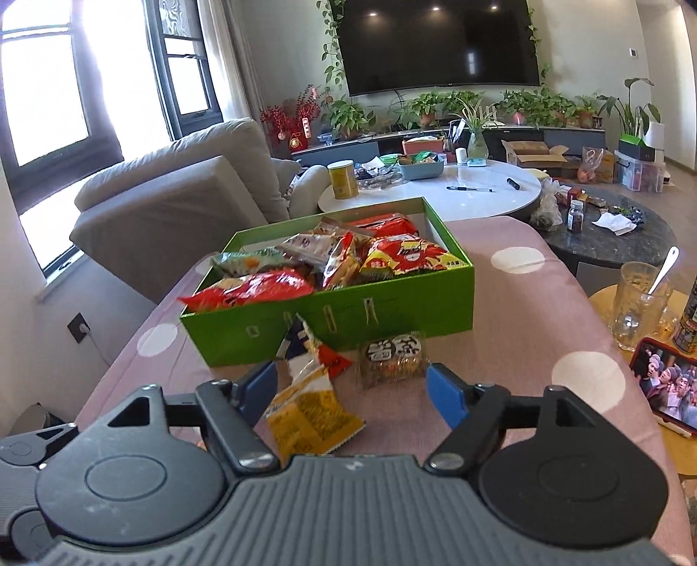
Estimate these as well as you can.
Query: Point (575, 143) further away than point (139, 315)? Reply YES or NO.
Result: YES
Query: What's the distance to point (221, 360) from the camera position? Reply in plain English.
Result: The camera is 30.2 cm from point (221, 360).
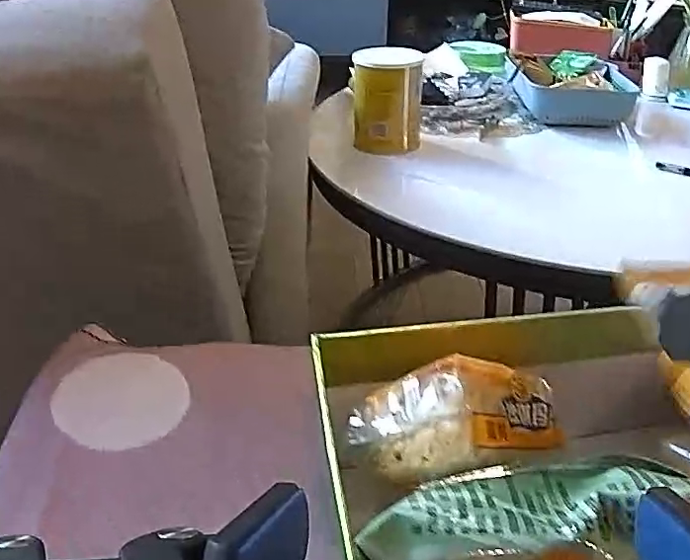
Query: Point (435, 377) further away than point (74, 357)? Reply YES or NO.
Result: NO
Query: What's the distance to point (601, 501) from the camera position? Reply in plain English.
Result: The camera is 18.3 cm from point (601, 501).
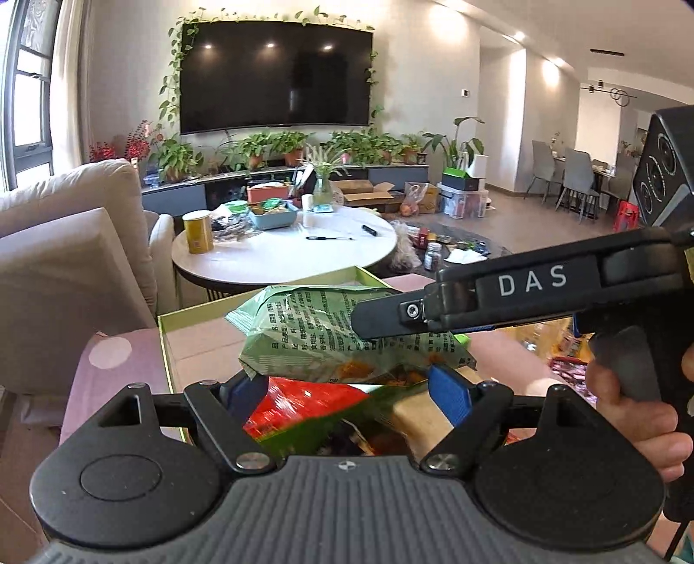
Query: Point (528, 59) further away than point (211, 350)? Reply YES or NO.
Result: YES
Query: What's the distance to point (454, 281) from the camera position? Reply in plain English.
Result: The camera is 9.6 cm from point (454, 281).
